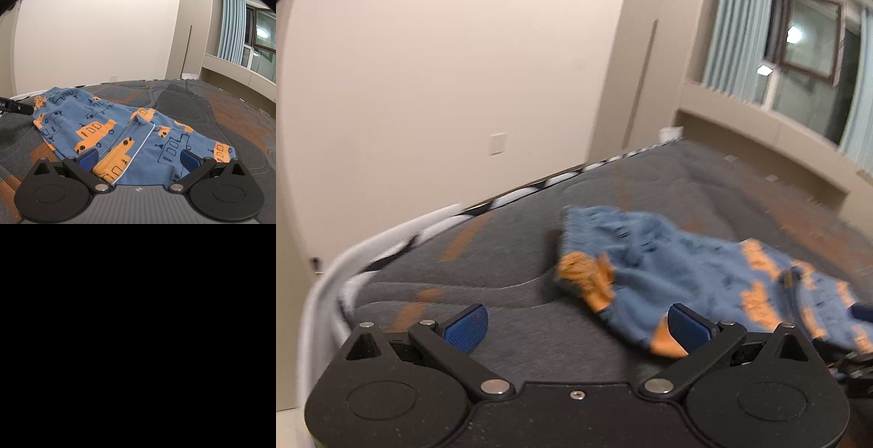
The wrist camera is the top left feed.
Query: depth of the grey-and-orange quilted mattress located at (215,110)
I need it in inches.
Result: 17.6 inches
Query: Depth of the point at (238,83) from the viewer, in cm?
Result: 147.2 centimetres
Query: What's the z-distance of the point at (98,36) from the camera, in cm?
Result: 102.6 centimetres
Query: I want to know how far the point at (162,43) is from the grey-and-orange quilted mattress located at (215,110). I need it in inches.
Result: 61.6 inches
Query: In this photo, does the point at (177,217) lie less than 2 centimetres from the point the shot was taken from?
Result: No
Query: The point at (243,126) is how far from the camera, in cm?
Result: 36.9 centimetres
